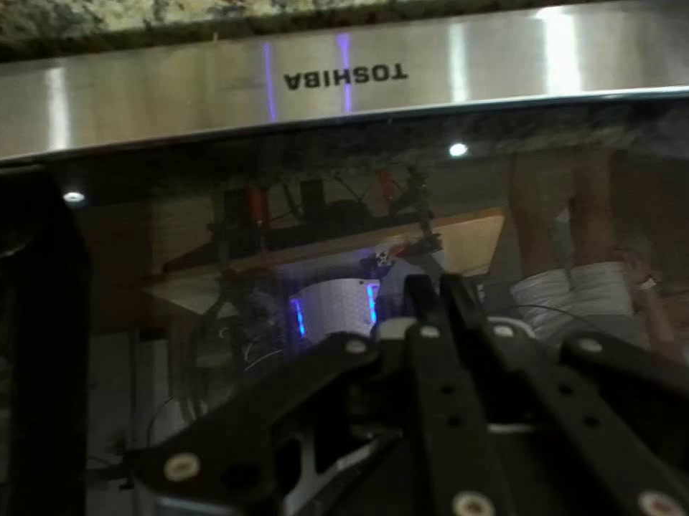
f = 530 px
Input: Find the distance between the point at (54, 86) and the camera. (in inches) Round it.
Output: 8 in
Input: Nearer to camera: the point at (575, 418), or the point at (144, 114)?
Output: the point at (575, 418)
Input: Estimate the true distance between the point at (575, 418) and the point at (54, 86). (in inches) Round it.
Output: 8 in
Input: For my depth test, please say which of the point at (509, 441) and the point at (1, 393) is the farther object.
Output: the point at (1, 393)
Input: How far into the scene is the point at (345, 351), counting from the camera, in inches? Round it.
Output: 5 in
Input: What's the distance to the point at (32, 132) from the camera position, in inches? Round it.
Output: 8 in
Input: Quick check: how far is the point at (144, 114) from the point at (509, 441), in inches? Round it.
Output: 7 in
